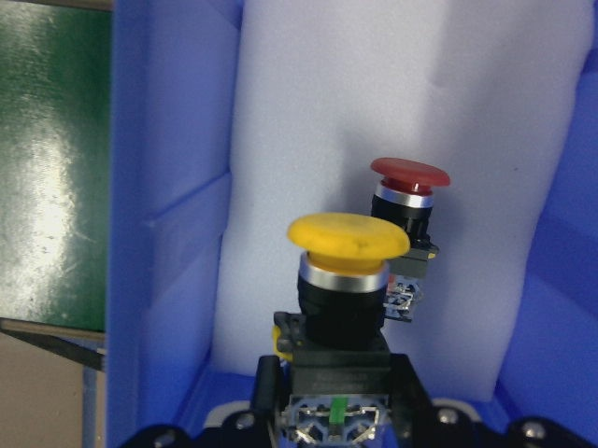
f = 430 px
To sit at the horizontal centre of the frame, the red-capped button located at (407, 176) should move left.
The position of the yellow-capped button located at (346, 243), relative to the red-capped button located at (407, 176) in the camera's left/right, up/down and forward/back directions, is 3.3cm left, 2.7cm down and 5.5cm back.
